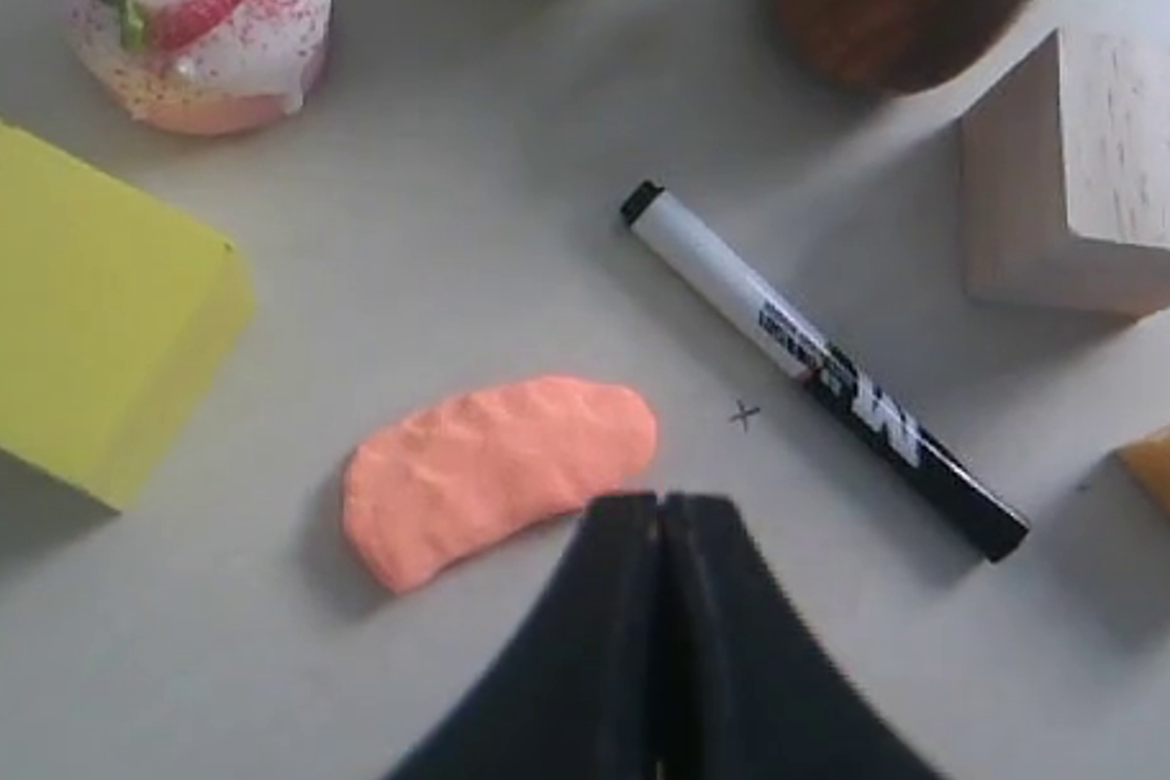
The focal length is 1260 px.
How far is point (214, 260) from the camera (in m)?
0.28
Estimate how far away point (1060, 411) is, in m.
0.38
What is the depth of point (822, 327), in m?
0.37
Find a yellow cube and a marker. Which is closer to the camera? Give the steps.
Yellow cube: pixel (44, 309), depth ≈ 26.9 cm
Marker: pixel (655, 214), depth ≈ 36.0 cm
Compare the depths: 26.9 < 36.0
Answer: yellow cube
